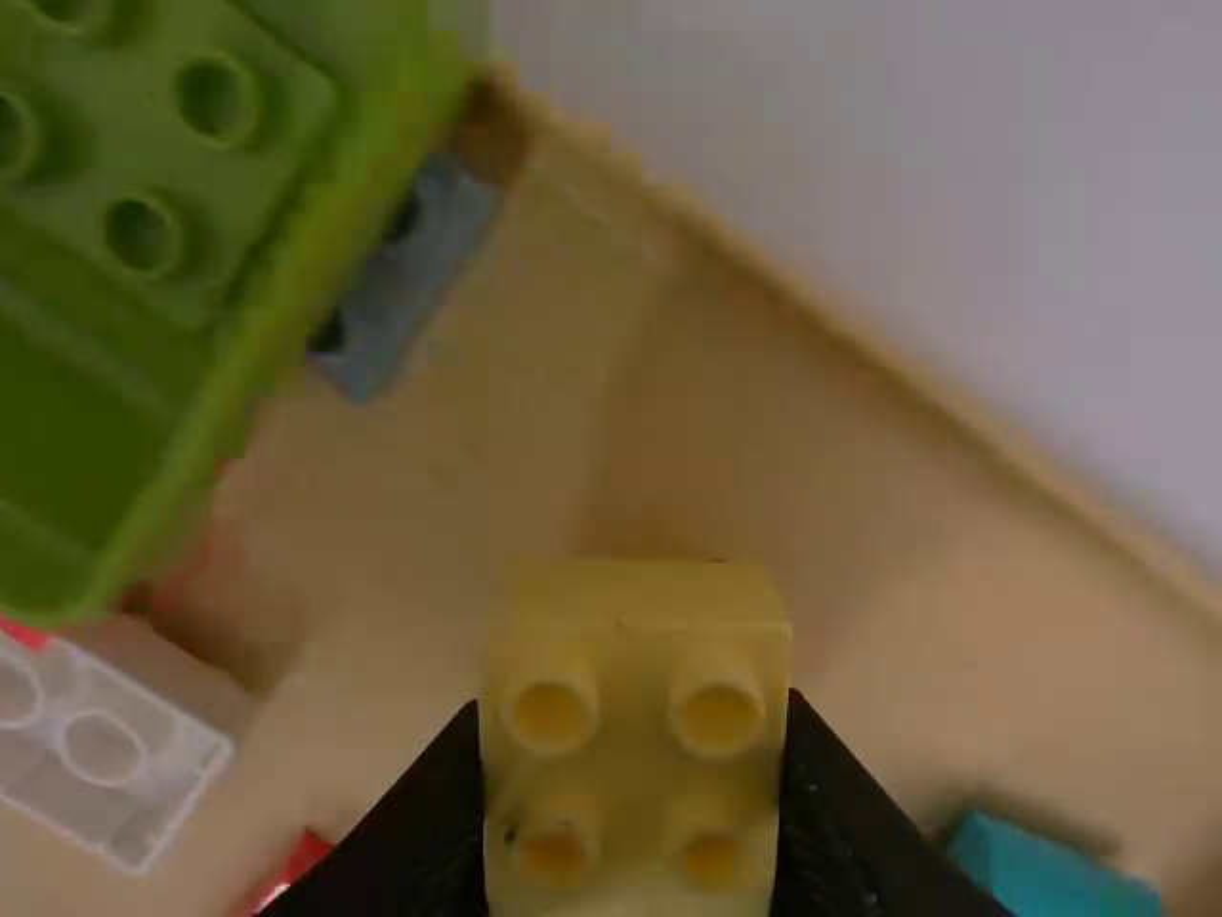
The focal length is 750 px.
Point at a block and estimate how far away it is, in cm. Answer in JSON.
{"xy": [634, 696], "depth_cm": 7.5}
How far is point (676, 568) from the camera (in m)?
0.089
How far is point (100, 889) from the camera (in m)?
0.134
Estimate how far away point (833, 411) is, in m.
0.102
